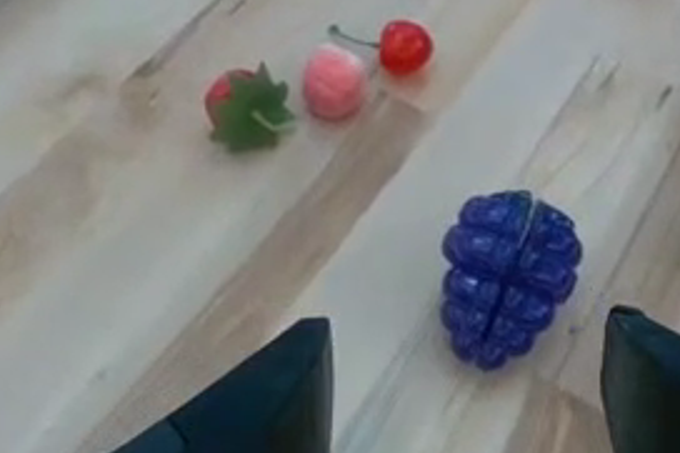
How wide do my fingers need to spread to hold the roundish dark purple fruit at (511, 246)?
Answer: Roughly 4.6 centimeters.
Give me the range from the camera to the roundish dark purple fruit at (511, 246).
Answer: Roughly 28.0 centimeters.
